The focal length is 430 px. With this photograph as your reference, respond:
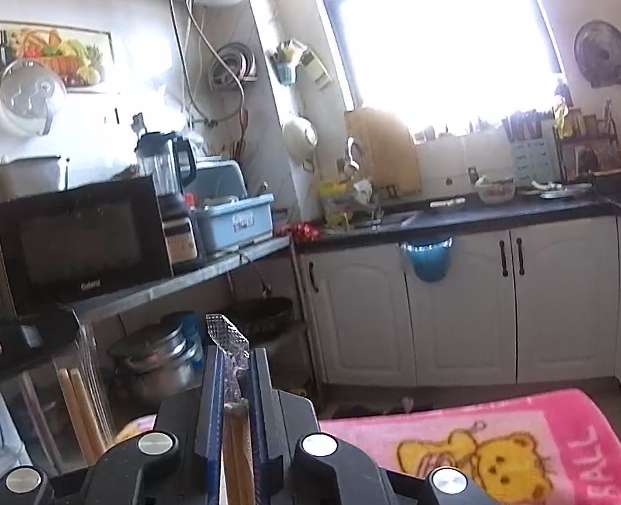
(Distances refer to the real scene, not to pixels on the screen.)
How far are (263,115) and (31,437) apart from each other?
1648mm

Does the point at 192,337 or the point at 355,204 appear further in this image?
the point at 355,204

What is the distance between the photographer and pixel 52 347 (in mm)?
145

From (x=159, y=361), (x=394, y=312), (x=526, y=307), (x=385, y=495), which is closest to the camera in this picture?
(x=385, y=495)

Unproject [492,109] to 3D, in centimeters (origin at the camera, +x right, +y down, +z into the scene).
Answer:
(88.1, -66.0, 179.6)

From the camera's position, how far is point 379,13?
6.499ft

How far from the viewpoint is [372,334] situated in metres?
1.647

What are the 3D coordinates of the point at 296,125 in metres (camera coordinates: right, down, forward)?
(-0.055, -0.599, 1.946)

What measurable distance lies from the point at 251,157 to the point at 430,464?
1714mm

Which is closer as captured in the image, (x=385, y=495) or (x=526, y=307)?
(x=385, y=495)

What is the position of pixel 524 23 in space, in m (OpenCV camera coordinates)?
(1.100, -1.093, 1.662)

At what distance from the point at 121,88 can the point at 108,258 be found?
3.022 feet

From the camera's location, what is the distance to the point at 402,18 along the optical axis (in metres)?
1.934

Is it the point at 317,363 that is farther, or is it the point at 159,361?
the point at 317,363

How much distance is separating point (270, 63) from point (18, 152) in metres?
1.261

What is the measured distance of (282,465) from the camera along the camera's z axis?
0.240ft

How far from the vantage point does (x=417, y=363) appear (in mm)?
1589

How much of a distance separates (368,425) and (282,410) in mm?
588

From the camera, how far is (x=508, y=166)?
1.763 metres

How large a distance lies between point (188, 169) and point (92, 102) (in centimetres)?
50.2

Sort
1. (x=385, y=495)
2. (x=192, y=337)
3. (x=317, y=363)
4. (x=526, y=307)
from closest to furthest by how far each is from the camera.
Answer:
(x=385, y=495)
(x=192, y=337)
(x=526, y=307)
(x=317, y=363)

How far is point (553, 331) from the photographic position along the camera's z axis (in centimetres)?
131.6

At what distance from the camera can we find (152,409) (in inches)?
41.56
